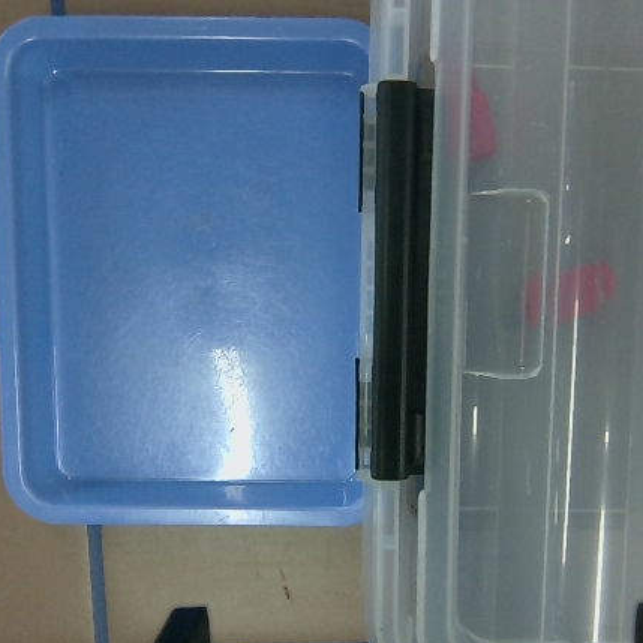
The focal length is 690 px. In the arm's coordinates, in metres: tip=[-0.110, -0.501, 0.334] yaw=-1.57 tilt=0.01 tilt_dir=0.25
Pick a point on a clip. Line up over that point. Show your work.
Clip: at (396, 285)
Going straight down, the gripper lands at: (400, 455)
Gap right in the picture ≈ -0.002 m
Gap up in the picture ≈ 0.077 m
Picture right, in the arm's axes = (cos(yaw), sin(yaw)) = (cos(-1.57), sin(-1.57)) = (0.001, -1.000)
Picture up, in the arm's axes = (-sin(yaw), cos(yaw)) = (1.000, 0.001)
Move = gap right × picture right + gap up × picture up = -0.002 × (0.001, -1.000) + 0.077 × (1.000, 0.001) = (0.077, 0.002) m
Goal = tip + move = (-0.110, -0.501) + (0.077, 0.002) = (-0.033, -0.499) m
Distance to move = √(0.077² + 0.002²) = 0.077 m
Lined up before moving (within 0.02 m)? 0.077 ≥ 0.02, so no
